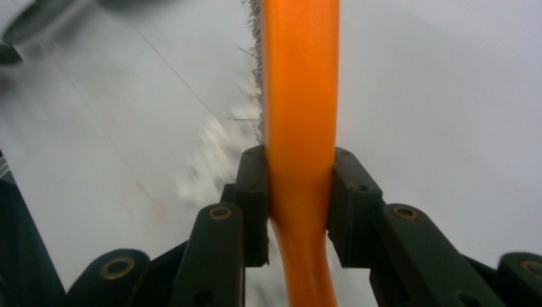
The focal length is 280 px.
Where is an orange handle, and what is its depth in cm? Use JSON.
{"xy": [299, 22], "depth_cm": 7.9}
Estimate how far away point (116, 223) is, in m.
0.246
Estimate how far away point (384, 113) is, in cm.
21.6
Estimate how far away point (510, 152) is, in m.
0.189
